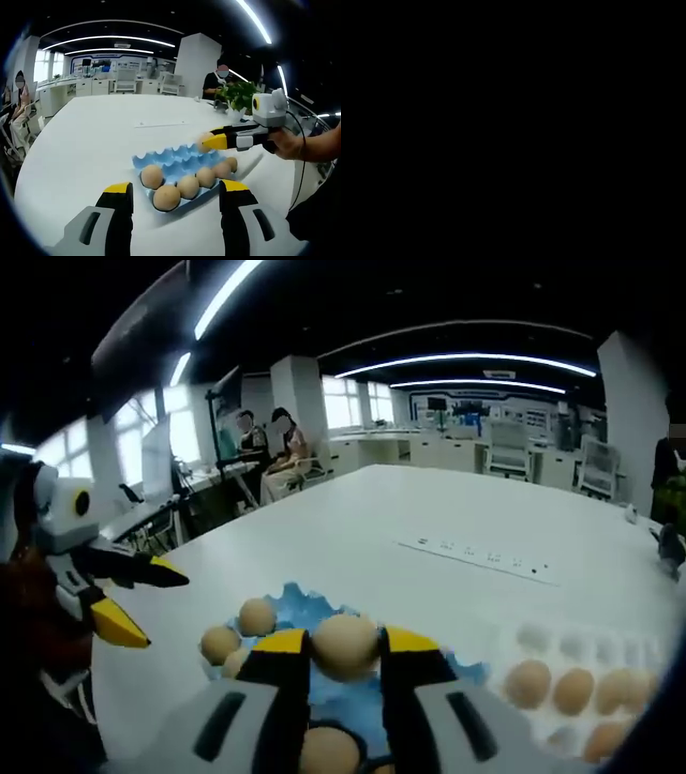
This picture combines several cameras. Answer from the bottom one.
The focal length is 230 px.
<question>Determine whether the held egg at 344,644 or the blue egg tray at 281,605 is closer to the camera.</question>
<answer>The held egg</answer>
<question>The spot at 285,398 vs the spot at 435,389: is the first one farther from the camera? Answer yes or no.</question>
<answer>No</answer>
<question>what's the real distance the blue egg tray at 281,605 to the held egg at 344,644
Answer in meters.</question>
<answer>Roughly 0.17 metres</answer>
<question>The spot at 354,398: more than 2.5 metres from the lens or not? Answer yes or no.</question>
<answer>Yes</answer>
<question>The spot at 404,390 vs the spot at 391,596: is the first one nearer the camera? Answer yes or no.</question>
<answer>No</answer>
